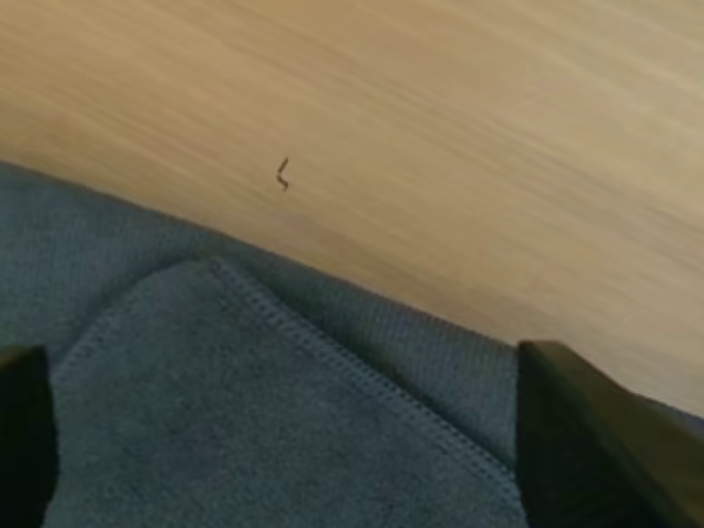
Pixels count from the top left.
1. Give the 3D distance separating the surface at (32,139) and the surface at (513,249). (Unit: inches)
Around 6.0 in.
2. Does the surface at (299,337) lie beyond 15 in of the camera?
No.
3. depth of the surface at (675,169)
(Unit: inches)
Around 9.2 in.
4. Report the depth value at the surface at (391,356). (Unit: inches)
Around 9.0 in.
